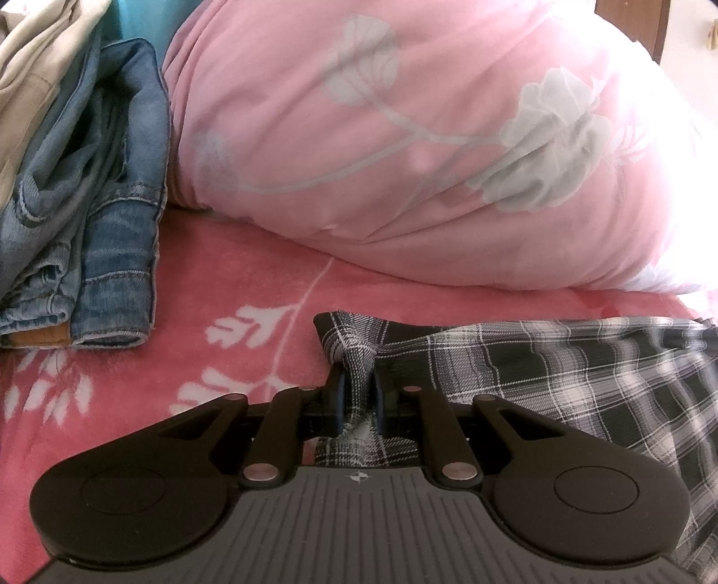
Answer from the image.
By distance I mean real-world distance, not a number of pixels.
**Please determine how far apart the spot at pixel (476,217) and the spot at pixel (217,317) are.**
Just about 15.8 cm.

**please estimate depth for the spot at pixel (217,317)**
Its depth is about 17.8 cm.

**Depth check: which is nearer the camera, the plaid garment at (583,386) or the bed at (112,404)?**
The bed is closer.

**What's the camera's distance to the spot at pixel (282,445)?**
Around 6.9 cm.

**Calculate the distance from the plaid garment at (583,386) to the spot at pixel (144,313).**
Straight line: 24.3 cm.

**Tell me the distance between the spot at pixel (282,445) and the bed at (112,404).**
Best guess: 11.5 cm.

